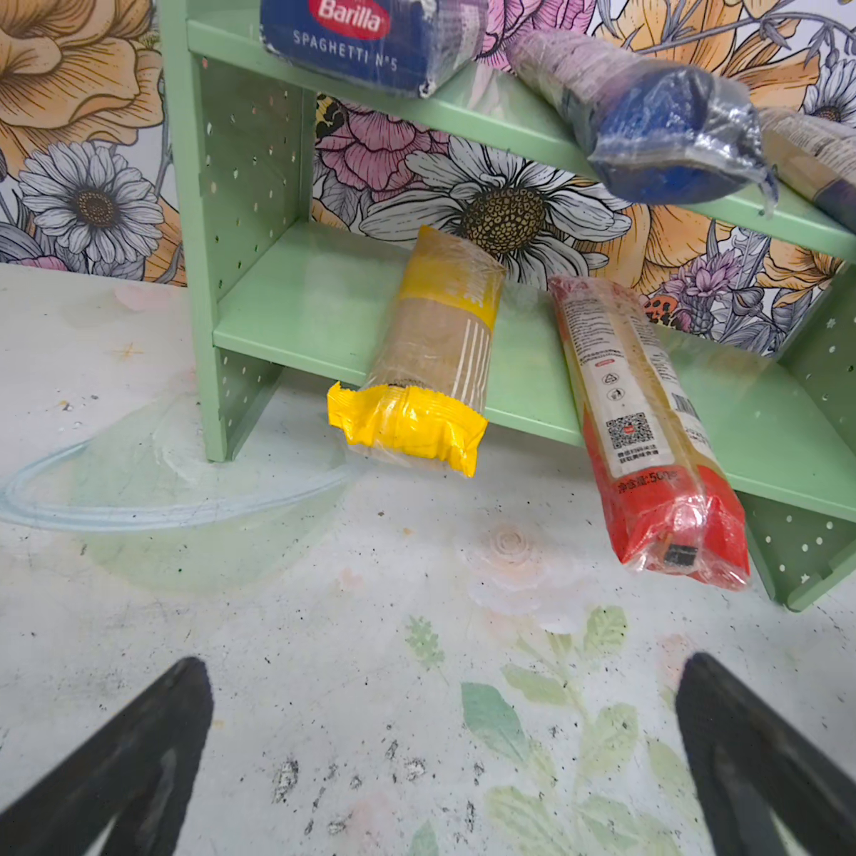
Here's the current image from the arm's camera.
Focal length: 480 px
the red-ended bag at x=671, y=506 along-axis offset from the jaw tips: 0.135 m.
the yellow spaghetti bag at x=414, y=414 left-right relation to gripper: Left.
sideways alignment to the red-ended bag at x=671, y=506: 0.116 m right.
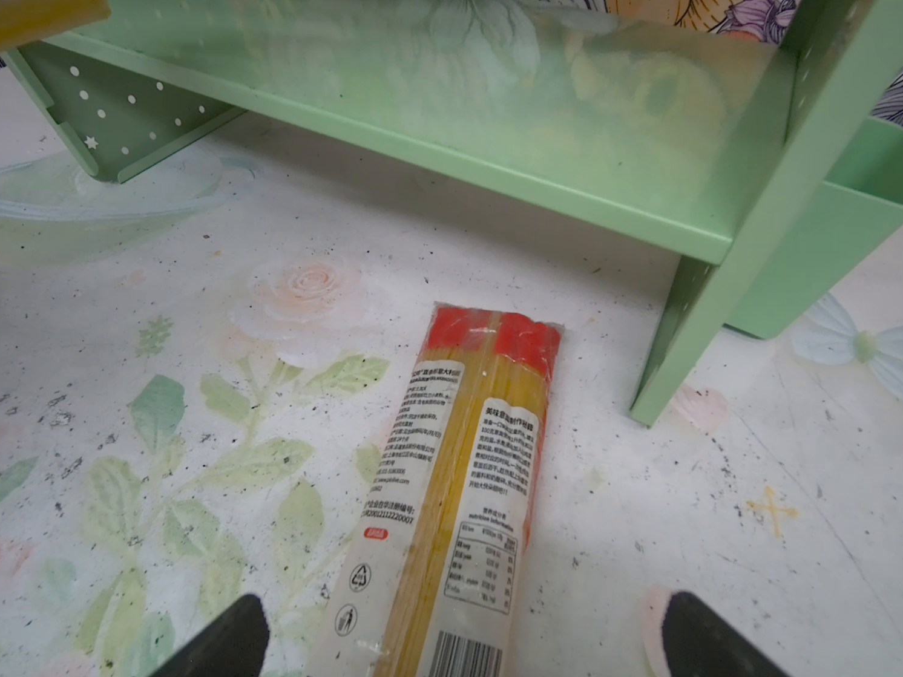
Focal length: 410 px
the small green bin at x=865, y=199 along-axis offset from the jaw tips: 0.148 m.
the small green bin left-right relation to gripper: Right.
